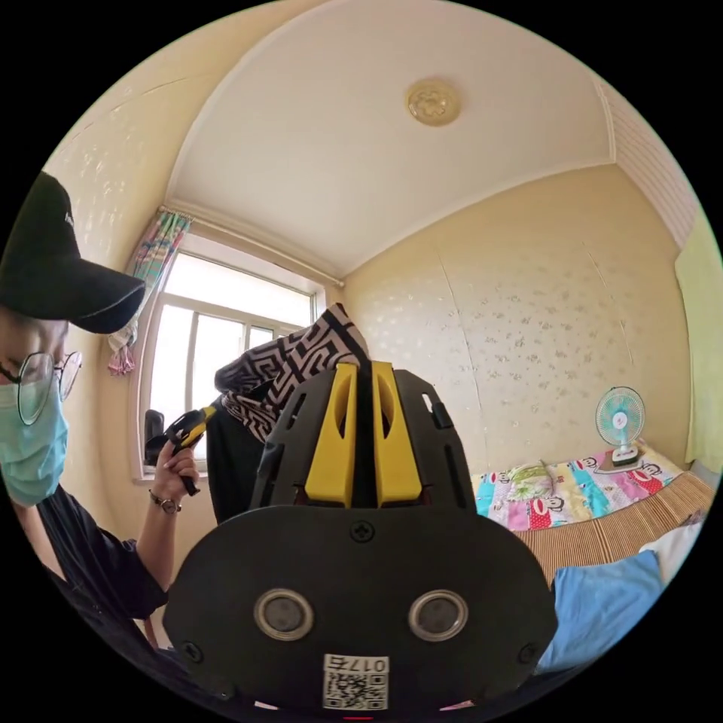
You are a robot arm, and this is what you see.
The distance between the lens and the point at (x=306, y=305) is 112.4 in.
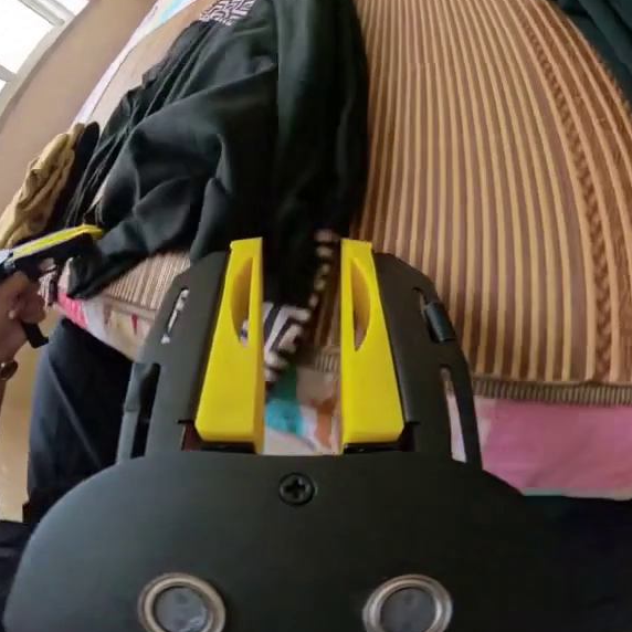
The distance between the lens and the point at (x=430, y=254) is 6.9 in.
